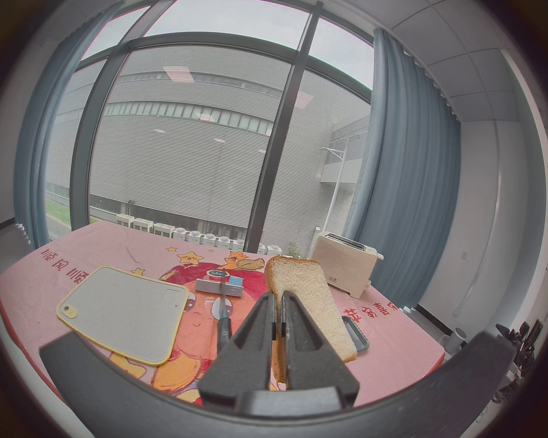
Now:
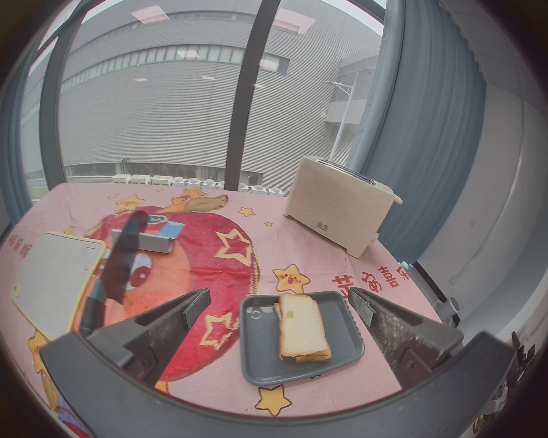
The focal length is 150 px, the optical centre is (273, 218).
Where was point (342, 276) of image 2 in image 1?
[349, 309]
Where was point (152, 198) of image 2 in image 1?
[208, 256]
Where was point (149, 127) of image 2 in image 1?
[187, 190]
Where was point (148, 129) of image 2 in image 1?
[186, 192]
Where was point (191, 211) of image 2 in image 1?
[243, 269]
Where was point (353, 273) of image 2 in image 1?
[356, 307]
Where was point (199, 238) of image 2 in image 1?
[256, 288]
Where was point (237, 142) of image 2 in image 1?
[261, 213]
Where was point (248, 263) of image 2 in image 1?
hidden
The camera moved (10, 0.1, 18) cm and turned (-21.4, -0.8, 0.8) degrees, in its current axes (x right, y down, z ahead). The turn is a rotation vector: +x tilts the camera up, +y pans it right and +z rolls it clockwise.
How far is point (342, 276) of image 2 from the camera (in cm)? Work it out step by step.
In image 1: (349, 309)
Lens distortion: too large to triangulate
Depth ≈ 26.0 cm
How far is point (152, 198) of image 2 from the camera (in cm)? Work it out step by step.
In image 1: (208, 256)
Lens distortion: too large to triangulate
Depth ≈ 33.0 cm
